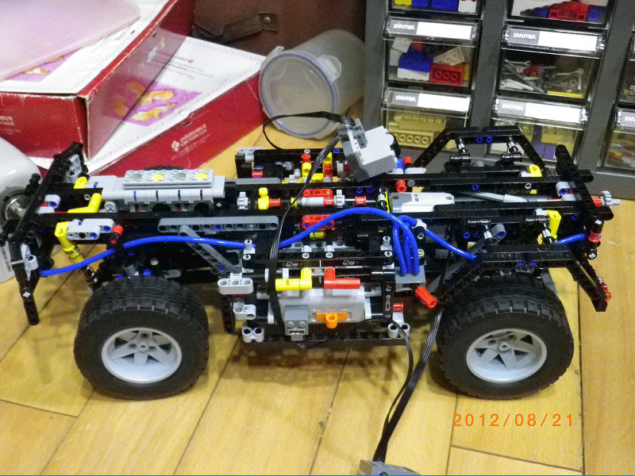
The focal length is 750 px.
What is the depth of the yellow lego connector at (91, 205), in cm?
57.2
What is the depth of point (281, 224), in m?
0.51
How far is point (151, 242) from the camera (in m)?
0.53
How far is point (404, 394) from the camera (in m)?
0.50
